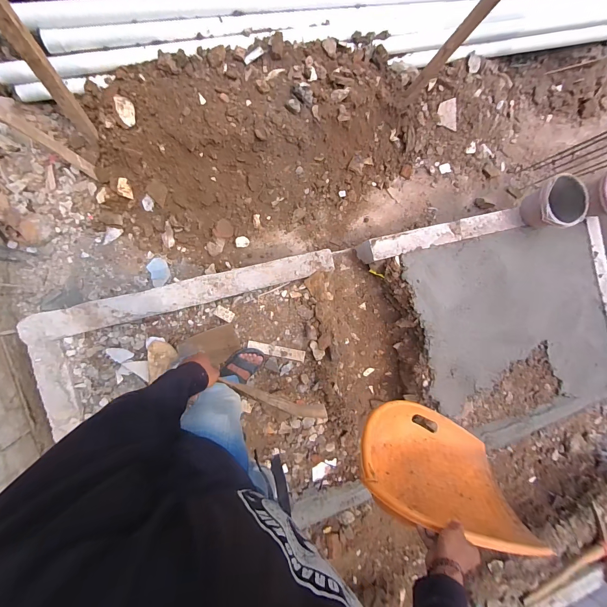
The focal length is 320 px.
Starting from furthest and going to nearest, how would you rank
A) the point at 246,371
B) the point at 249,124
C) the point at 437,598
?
the point at 249,124, the point at 246,371, the point at 437,598

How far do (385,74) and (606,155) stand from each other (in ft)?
4.195

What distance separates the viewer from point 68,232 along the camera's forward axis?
4.634ft

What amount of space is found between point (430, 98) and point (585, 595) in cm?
242.0

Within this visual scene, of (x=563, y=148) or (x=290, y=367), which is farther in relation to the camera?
(x=563, y=148)

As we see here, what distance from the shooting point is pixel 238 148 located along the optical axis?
1365mm

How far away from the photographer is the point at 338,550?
1.263 meters

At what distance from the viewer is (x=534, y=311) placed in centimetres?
150.7

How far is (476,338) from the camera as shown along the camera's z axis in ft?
4.682

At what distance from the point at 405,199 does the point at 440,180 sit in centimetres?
22.5

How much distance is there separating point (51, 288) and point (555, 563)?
100.05 inches

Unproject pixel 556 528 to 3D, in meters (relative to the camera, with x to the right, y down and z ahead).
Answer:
(1.146, 1.019, 1.429)

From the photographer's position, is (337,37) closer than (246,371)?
No

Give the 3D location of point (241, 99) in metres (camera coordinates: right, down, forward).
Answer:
(-0.269, -0.881, 1.360)

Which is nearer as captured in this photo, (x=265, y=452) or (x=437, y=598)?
(x=437, y=598)

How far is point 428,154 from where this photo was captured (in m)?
1.713

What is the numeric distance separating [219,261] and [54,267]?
0.702 meters

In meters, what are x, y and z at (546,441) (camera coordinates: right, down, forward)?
(1.113, 0.634, 1.447)

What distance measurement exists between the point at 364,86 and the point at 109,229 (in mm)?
1329

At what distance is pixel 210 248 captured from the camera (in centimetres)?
154.5

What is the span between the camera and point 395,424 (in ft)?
2.981

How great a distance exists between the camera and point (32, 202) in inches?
54.18

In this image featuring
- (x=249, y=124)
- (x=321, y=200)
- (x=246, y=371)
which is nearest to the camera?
(x=246, y=371)
